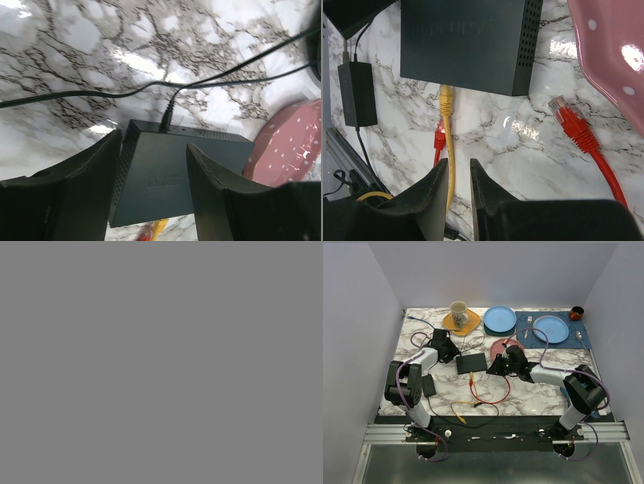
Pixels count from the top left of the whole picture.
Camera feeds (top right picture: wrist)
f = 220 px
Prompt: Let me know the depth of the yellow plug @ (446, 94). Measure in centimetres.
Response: About 22.4 centimetres.

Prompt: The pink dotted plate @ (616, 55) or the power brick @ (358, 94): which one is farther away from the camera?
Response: The power brick.

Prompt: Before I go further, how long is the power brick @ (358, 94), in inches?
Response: About 4.1 inches.

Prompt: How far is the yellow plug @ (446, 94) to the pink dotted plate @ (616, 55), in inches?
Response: About 5.8 inches.

